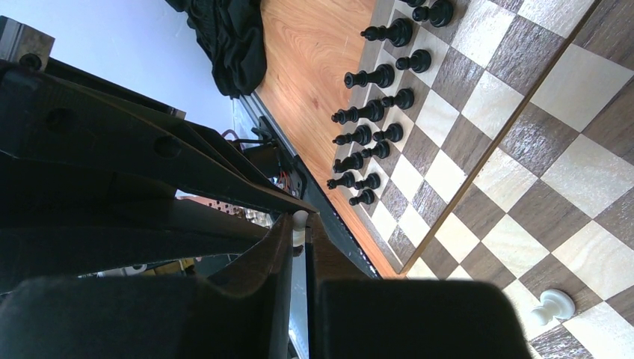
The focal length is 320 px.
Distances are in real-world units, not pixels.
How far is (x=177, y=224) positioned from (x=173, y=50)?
666 millimetres

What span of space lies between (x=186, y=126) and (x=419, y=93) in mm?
164

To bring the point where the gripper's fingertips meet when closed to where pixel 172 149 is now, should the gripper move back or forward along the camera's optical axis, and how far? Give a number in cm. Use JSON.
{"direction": "back", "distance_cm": 3.0}

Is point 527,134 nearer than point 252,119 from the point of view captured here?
Yes

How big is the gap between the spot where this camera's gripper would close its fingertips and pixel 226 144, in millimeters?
63

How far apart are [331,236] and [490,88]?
0.348 meters

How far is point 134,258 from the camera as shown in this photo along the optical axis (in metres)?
0.118

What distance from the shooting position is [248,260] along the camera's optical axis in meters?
0.087

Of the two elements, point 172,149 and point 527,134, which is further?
point 527,134

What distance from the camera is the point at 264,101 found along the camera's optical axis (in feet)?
2.066

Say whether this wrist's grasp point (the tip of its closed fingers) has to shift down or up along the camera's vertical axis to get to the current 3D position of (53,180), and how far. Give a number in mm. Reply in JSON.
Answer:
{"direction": "up", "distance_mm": 19}

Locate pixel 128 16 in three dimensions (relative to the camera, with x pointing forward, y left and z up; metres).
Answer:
(0.602, 0.349, 0.304)

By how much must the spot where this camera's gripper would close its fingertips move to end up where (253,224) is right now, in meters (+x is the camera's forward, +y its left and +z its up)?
(0.016, 0.025, -0.005)

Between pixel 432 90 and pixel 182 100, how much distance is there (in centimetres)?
68.7

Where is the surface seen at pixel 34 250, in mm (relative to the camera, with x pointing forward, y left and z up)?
(95, 83, -22)

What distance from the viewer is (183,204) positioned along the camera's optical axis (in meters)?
0.156

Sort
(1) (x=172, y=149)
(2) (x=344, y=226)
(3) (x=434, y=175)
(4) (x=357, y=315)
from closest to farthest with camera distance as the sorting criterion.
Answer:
(4) (x=357, y=315) → (1) (x=172, y=149) → (3) (x=434, y=175) → (2) (x=344, y=226)

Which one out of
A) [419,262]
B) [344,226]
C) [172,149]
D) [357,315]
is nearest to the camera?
[357,315]

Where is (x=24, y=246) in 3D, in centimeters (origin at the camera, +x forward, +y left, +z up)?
(9.2, 8.4, -2.0)

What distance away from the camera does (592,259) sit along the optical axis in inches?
6.26

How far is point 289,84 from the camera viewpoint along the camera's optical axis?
19.67 inches

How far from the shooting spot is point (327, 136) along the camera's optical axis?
0.433 metres

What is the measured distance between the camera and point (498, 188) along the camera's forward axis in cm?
19.4

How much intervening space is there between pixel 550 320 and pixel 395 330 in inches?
8.12

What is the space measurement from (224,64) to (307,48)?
0.241 metres

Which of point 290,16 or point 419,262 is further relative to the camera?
point 290,16

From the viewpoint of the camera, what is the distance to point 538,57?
0.518ft
